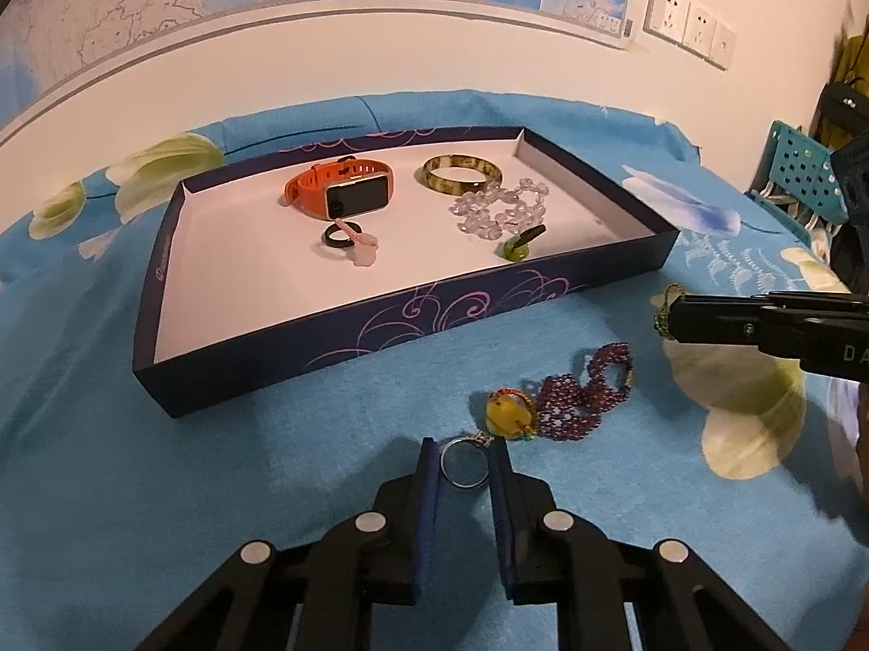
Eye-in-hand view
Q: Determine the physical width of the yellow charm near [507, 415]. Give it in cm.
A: 2.0 cm
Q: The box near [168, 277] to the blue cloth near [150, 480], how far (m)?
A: 0.114 m
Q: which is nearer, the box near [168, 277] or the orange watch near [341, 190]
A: the box
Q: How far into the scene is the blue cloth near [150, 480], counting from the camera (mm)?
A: 105 mm
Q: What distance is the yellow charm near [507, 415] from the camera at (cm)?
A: 13.8 cm
